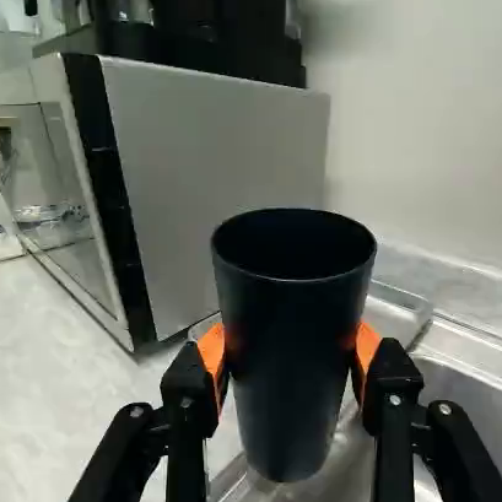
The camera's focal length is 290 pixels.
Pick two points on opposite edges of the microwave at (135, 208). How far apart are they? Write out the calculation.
Actual size ~ 29.9 cm
Endpoints: (115, 338), (158, 65)
Apparent size = sqrt((158 - 115)**2 + (338 - 65)**2) = 276 px
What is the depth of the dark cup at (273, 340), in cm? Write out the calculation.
Actual size ~ 15.6 cm
Endpoints: (248, 461), (301, 209)
Apparent size = sqrt((301 - 248)**2 + (461 - 209)**2) = 258 px
Distance = focal length * actual size / apparent size = 290 * 15.6 / 258 = 17.5 cm
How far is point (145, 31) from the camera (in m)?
0.270
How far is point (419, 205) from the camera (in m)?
0.491
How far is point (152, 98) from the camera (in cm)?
26.2
